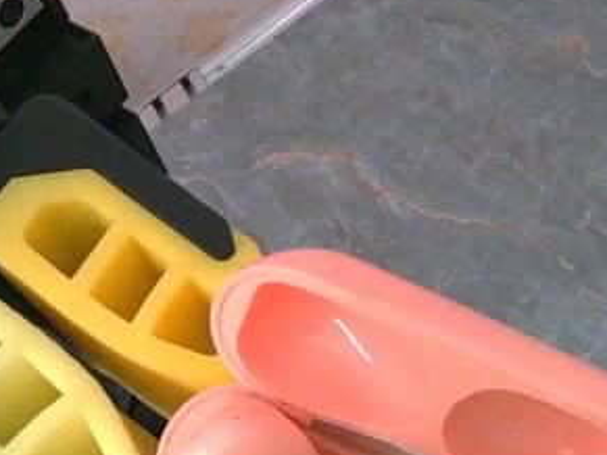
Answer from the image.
- Camera distance of the spot at x=587, y=426? Tell me briefly.
- Roughly 0.092 metres.
- Which lies at a shorter distance from the camera: the spot at x=86, y=157 or the spot at x=428, y=97? Tell me briefly.
- Going with the spot at x=86, y=157.
- Is distance camera to the spot at x=453, y=355 smaller than 0.2 metres?
- Yes
